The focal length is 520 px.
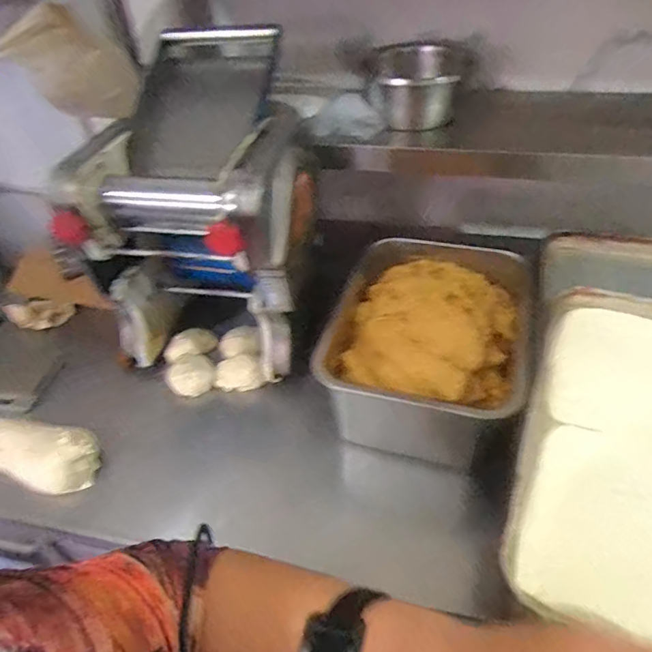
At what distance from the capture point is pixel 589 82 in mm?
963

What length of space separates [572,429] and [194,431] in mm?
564

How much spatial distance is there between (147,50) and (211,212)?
664 millimetres

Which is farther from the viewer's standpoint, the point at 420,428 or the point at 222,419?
the point at 222,419

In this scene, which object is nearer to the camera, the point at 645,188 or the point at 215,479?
the point at 215,479

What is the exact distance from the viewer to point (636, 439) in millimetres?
498

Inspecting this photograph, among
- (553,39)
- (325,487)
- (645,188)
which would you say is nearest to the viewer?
(325,487)

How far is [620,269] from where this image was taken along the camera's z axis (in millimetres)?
746

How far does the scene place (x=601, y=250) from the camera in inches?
30.09

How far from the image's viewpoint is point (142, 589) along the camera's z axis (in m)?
0.31

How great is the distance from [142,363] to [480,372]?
1.782 ft

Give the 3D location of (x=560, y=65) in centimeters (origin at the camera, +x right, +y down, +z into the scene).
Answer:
(42.4, -47.2, 94.3)

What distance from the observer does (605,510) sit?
44.7 cm

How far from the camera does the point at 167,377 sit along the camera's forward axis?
2.830 feet

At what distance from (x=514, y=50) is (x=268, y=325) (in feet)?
2.17

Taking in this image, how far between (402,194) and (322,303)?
0.38 metres

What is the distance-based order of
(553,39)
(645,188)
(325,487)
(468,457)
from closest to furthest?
(468,457), (325,487), (553,39), (645,188)

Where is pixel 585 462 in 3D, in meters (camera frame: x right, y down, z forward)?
(0.240, 0.126, 0.481)

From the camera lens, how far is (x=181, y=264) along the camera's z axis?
32.30 inches

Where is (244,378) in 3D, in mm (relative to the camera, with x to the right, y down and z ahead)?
(-130, 83, 833)

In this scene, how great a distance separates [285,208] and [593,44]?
69.3cm

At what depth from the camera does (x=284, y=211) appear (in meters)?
0.64
